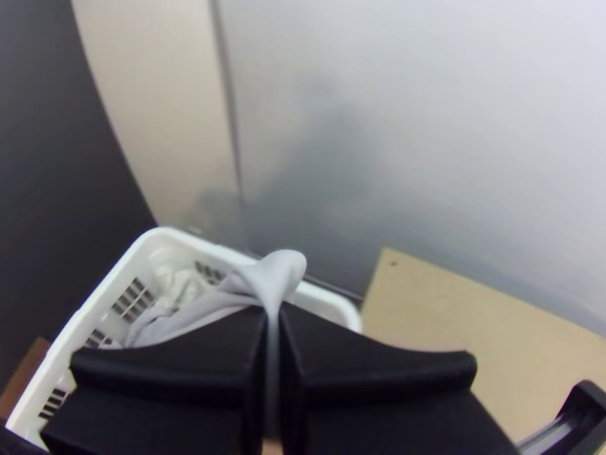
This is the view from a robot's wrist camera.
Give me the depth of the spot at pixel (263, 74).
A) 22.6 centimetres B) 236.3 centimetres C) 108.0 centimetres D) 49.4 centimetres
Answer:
D
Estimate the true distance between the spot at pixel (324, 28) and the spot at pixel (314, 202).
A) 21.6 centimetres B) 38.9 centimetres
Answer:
B
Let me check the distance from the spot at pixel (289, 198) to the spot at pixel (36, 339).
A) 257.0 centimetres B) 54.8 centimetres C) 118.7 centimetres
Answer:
C
